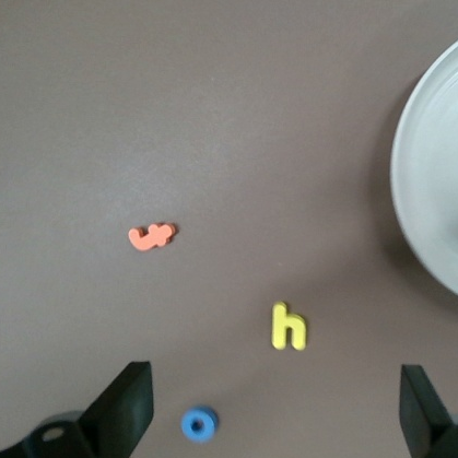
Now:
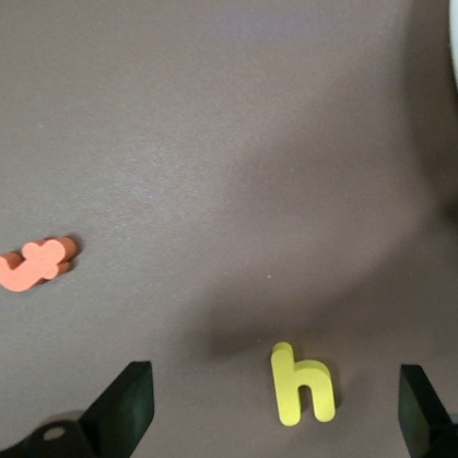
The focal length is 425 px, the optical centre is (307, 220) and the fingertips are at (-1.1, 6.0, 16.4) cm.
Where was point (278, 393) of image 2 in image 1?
[274, 329]
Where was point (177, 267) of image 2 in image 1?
[230, 250]
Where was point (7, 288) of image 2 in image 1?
[135, 247]
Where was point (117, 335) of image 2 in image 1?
[191, 284]
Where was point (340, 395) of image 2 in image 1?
[309, 337]
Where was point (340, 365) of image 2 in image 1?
[312, 320]
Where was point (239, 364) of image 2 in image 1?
[255, 310]
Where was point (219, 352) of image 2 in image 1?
[245, 301]
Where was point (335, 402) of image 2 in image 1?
[305, 341]
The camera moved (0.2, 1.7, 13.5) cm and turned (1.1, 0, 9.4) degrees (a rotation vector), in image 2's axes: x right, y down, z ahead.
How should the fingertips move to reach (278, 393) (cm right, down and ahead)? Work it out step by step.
In image 1: (274, 329)
Lens distortion: small
Without the rotation = (274, 329) rotated by (-1.1, 0, -9.4) degrees = (293, 342)
Shift in y = 342 - 393 = -51 px
Pixels from centre = 342 - 220 = 122 px
Depth = (focal length * move down - pixels from centre * move ahead) / shift = (425 * 1.7 - 122 * 13.5) / (-51) = (722.5 - 1647) / (-51) = -924.5 / (-51) = 18.1 cm
Right of the camera = (x - centre x) * depth / focal length = (278 - 307) * 18.1 / 425 = -1.2 cm
Down from the camera = (y - centre y) * depth / focal length = (393 - 220) * 18.1 / 425 = 7.4 cm
Offset = (right, down, depth) - fingertips = (-1.2, 7.4, 18.1) - (-1.1, 6.0, 16.4) = (-0.1, 1.4, 1.7) cm
Would the fingertips close on that exact spot? no
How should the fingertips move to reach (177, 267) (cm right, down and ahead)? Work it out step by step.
In image 1: (230, 250)
Lens distortion: small
Without the rotation = (230, 250) rotated by (-1.1, 0, -9.4) degrees = (236, 270)
Shift in x = 236 - 177 = 59 px
Pixels from centre = 236 - 307 = -71 px
Depth = (focal length * move right - pixels from centre * move ahead) / shift = (425 * 0.2 - (-71) * 13.5) / 59 = (85 - (-958.5)) / 59 = 1043.5 / 59 = 17.7 cm
Right of the camera = (x - centre x) * depth / focal length = (177 - 307) * 17.7 / 425 = -5.4 cm
Down from the camera = (y - centre y) * depth / focal length = (267 - 220) * 17.7 / 425 = 2.0 cm
Offset = (right, down, depth) - fingertips = (-5.4, 2.0, 17.7) - (-1.1, 6.0, 16.4) = (-4.3, -4.0, 1.3) cm
Would the fingertips close on that exact spot? no
